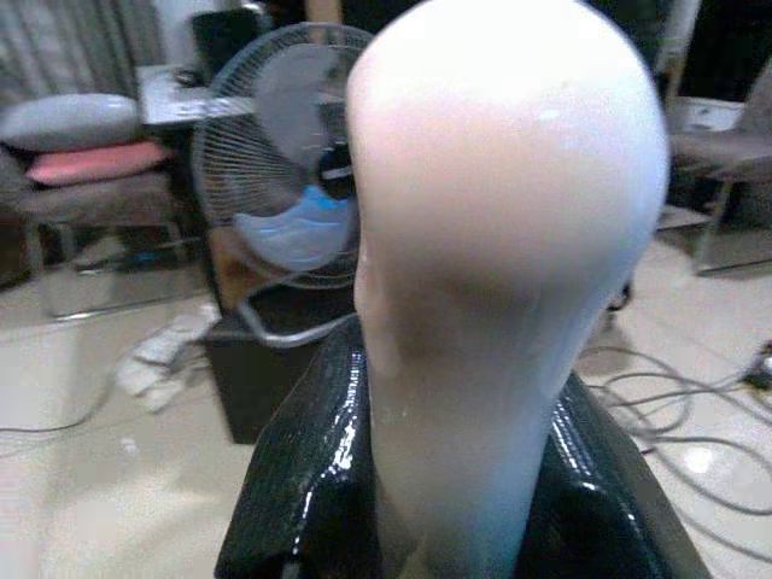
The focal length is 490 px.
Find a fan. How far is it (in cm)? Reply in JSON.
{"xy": [272, 162], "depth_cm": 76.3}
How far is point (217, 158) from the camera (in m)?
0.74
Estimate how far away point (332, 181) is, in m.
0.77
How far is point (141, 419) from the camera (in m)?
1.06
